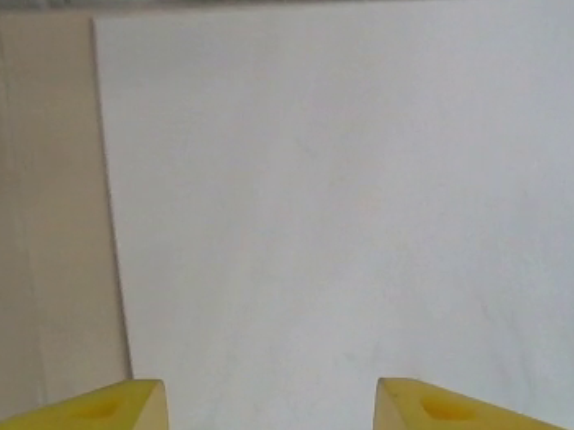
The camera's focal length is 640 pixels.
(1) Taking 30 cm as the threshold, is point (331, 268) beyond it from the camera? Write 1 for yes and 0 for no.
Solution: 0
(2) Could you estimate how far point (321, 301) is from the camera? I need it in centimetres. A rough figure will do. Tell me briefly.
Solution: Depth: 17 cm.
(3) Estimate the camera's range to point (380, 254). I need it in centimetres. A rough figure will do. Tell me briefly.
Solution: 18 cm.
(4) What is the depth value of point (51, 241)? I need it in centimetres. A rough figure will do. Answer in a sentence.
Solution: Its depth is about 13 cm.
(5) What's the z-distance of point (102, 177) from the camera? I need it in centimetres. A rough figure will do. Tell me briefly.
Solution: Maybe 13 cm.
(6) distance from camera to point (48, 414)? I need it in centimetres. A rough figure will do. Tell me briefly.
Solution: 8 cm or so.
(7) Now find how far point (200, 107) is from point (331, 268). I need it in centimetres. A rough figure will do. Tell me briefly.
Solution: About 6 cm.
